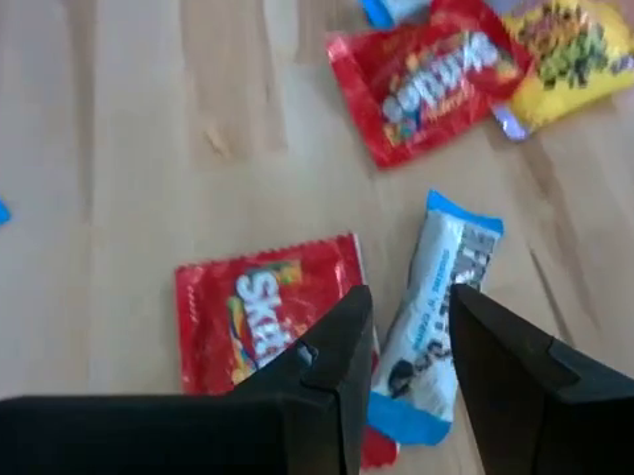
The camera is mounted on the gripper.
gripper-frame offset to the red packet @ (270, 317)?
5.0 cm left, 2.7 cm down and 4.0 cm forward from the fingertips.
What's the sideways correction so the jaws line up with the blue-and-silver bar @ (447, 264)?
My estimate is 1.4 cm right.
